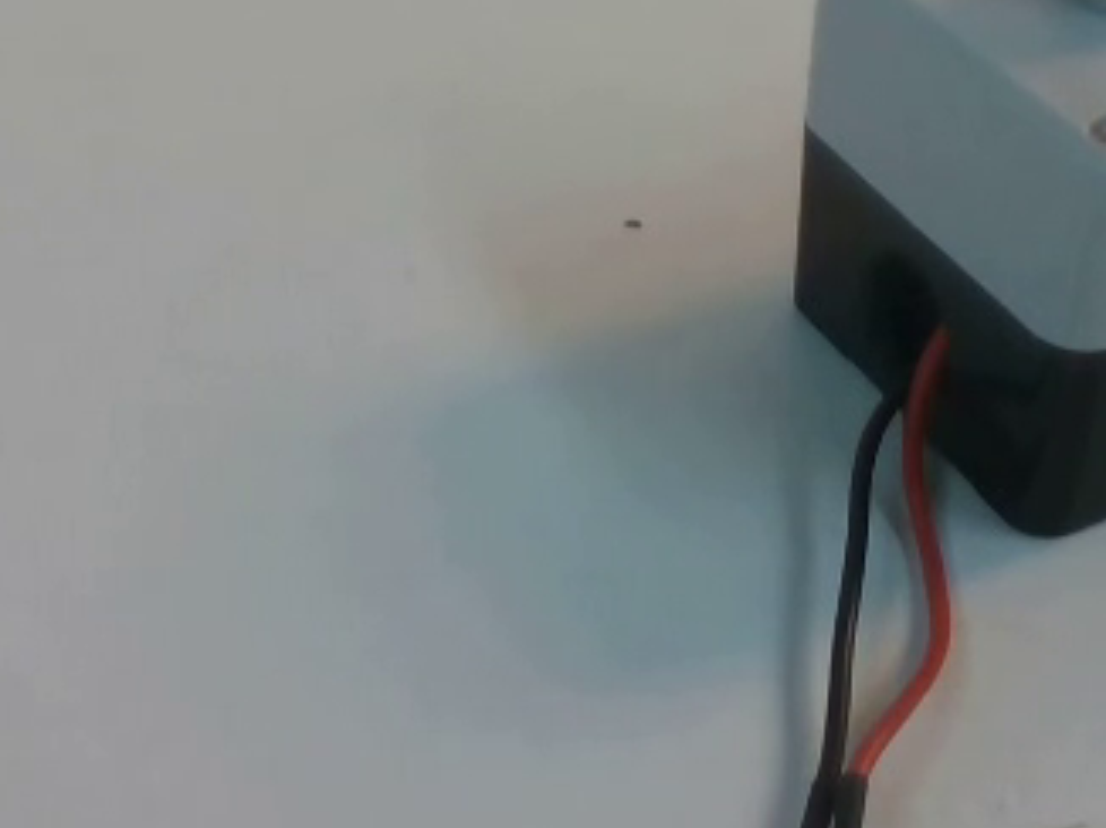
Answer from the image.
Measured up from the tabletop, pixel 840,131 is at 4.1 centimetres.
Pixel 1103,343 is 3.8 centimetres above the tabletop.
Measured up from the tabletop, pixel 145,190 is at 0.0 centimetres.
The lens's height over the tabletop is 21.7 centimetres.
